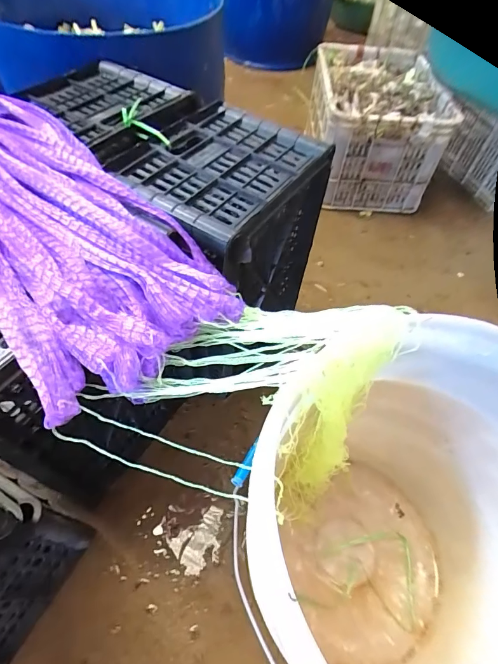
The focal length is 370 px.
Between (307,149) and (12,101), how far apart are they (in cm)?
42.8

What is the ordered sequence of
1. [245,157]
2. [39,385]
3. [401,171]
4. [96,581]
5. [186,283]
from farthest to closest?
[401,171] > [96,581] > [245,157] > [186,283] > [39,385]

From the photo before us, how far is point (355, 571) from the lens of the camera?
512 mm

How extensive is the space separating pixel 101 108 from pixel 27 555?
2.190 ft

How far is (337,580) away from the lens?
0.508 meters

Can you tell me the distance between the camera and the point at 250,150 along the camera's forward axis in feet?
1.757

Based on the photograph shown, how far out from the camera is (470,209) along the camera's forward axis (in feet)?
3.978

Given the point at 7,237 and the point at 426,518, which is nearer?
the point at 7,237

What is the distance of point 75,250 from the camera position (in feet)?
1.205

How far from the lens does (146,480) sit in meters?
0.682

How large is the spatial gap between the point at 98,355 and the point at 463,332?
320 mm

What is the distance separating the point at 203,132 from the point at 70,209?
26.4cm

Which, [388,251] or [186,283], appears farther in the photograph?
[388,251]

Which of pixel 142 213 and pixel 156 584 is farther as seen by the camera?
pixel 156 584

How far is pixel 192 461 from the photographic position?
70.5 centimetres

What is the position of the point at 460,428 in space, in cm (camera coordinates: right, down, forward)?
(23.9, 11.0, 41.7)

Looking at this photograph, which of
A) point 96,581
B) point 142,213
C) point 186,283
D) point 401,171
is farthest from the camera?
point 401,171

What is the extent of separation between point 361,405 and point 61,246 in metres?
0.351

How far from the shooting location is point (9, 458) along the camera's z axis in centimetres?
40.0

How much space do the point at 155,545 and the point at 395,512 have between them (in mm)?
393

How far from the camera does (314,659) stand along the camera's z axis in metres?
0.228

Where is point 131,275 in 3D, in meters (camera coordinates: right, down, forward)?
(-0.115, -0.056, 0.360)

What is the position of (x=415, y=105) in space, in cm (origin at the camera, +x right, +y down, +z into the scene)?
(47.3, -64.2, 104.5)
